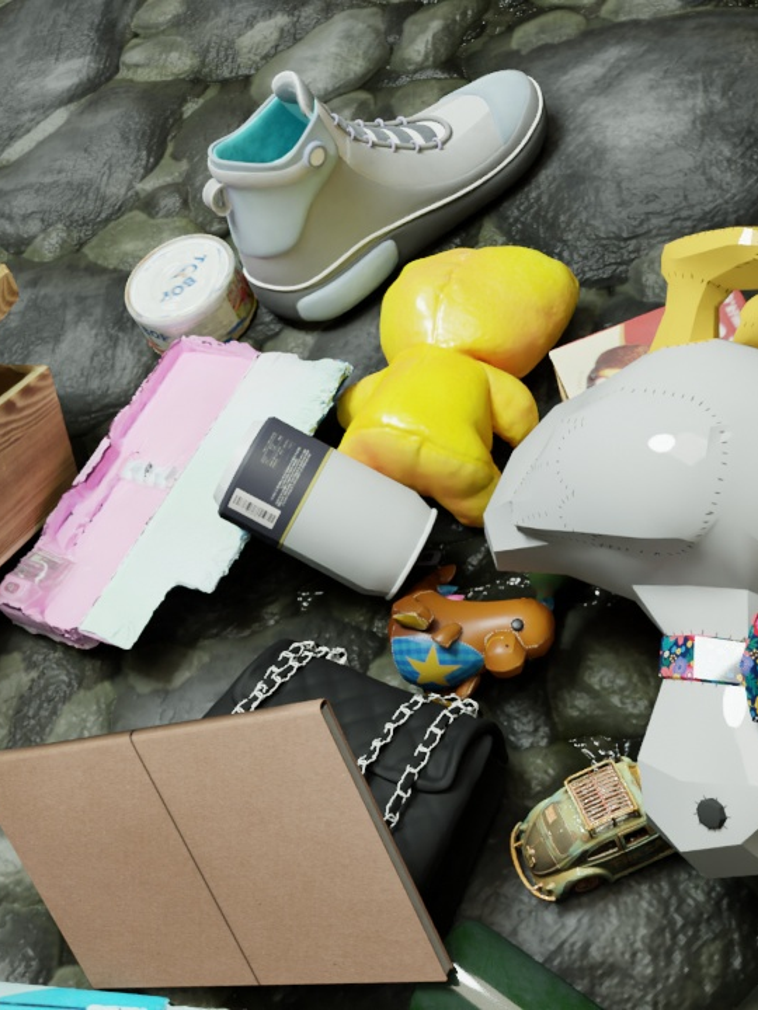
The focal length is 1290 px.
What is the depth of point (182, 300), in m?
0.895
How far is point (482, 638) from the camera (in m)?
0.662
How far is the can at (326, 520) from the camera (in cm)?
71.9
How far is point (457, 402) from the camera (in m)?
0.741
